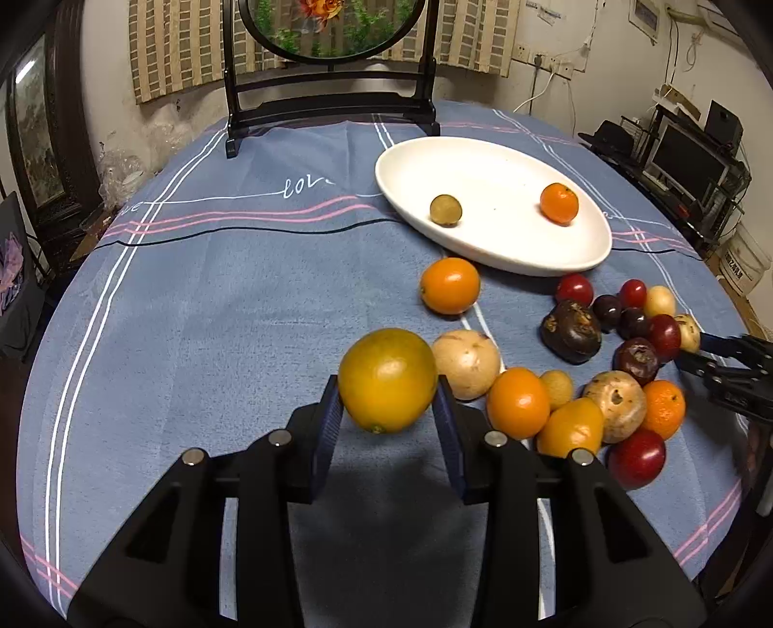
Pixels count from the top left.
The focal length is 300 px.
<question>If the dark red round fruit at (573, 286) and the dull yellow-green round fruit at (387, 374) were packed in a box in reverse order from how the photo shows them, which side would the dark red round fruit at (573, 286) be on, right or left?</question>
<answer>left</answer>
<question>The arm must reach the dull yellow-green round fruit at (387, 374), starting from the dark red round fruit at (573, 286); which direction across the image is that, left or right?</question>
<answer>left</answer>
